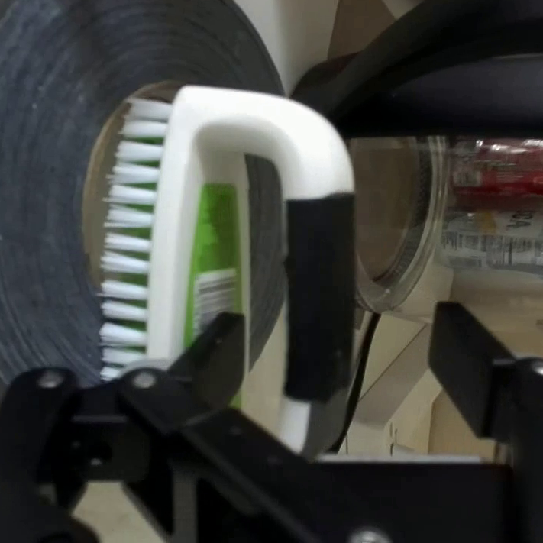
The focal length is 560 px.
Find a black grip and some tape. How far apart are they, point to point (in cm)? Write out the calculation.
Black grip: pixel (318, 217), depth ≈ 13.6 cm
Tape: pixel (17, 70), depth ≈ 13.1 cm
Gap across the image ≈ 7.9 cm
Depth gap = 13.6 - 13.1 = 0.5 cm
Straight-line distance = sqrt(gap across the image^2 + depth gap^2) = sqrt(7.9^2 + 0.5^2) = 7.9 cm
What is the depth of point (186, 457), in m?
0.094
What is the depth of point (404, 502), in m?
0.086
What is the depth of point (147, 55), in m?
0.162
